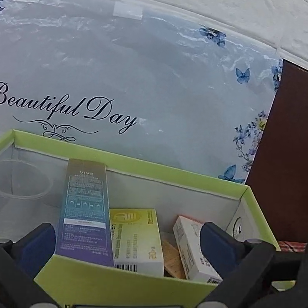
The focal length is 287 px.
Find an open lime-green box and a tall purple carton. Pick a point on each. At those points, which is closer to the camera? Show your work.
Open lime-green box: pixel (92, 285), depth ≈ 17.0 cm
Tall purple carton: pixel (85, 208), depth ≈ 22.7 cm
Compare the depths: 17.0 < 22.7
Closer: open lime-green box
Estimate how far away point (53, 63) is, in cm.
27.9
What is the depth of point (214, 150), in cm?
32.3
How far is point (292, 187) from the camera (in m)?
0.350
